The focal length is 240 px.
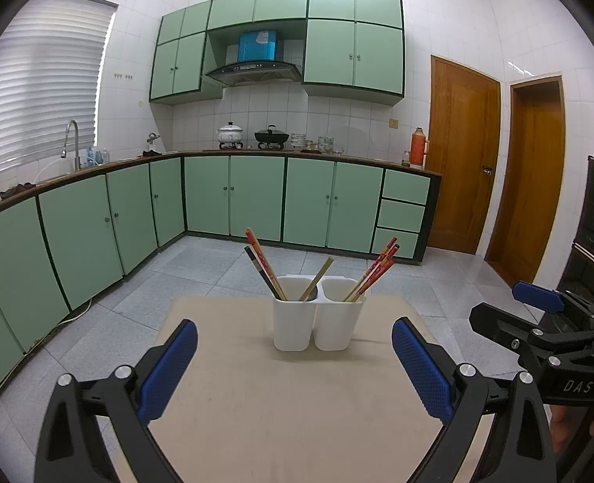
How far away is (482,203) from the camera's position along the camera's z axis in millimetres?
2023

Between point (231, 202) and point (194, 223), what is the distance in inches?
17.90

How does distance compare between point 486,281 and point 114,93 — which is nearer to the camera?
point 114,93

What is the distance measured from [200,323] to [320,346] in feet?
0.801

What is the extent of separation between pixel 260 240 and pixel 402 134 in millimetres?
1643

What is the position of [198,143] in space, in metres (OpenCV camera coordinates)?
(-1.068, -1.068, 2.324)

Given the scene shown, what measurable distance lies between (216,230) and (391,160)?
175.2 cm

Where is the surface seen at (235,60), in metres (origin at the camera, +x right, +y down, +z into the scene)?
(-0.621, -1.862, 1.920)

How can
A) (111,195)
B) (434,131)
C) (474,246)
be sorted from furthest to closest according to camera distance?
(474,246)
(434,131)
(111,195)

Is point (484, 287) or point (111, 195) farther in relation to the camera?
point (484, 287)

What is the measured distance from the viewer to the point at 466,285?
1622 millimetres

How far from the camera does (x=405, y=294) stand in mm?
1488

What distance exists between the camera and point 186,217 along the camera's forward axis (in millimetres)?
2080

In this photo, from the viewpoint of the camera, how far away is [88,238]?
1.002m

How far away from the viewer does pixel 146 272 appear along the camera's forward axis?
147.4 cm

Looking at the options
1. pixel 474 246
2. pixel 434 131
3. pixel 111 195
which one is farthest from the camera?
pixel 474 246

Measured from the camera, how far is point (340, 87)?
5.141 feet

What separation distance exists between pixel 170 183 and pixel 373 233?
1707 millimetres

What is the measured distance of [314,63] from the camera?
149.4 cm

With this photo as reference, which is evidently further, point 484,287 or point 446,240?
point 446,240

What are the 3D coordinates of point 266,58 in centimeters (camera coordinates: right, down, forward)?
(-25.6, -158.7, 164.6)

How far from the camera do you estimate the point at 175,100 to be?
1955 millimetres

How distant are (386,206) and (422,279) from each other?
635mm
